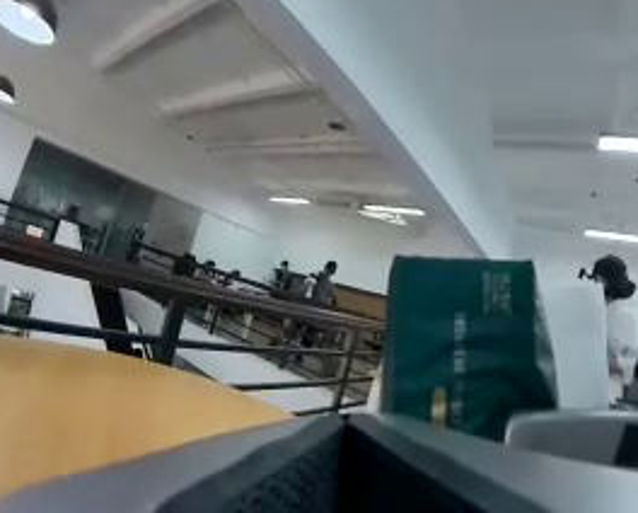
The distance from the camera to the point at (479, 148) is 133 inches.
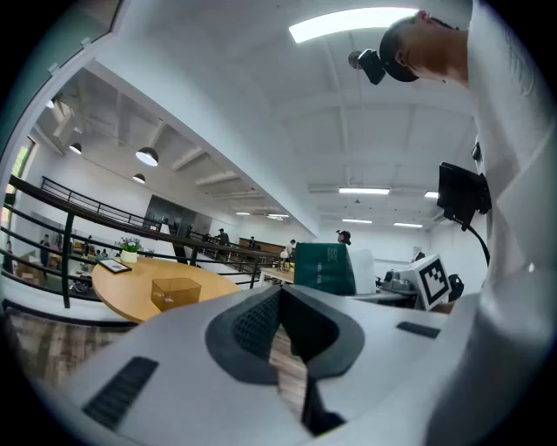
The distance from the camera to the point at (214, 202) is 244 inches.
